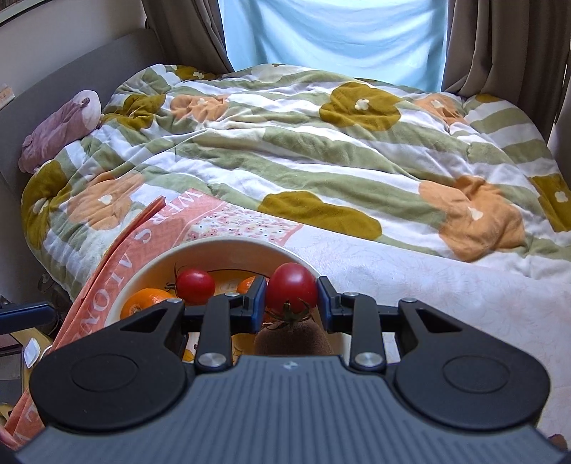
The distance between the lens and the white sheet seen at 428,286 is 22 centimetres.
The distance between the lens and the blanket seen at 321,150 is 66 centimetres.
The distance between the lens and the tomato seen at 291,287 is 13 centimetres.
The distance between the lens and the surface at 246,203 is 58 centimetres.
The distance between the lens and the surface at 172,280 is 22 centimetres.
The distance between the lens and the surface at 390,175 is 56 centimetres.
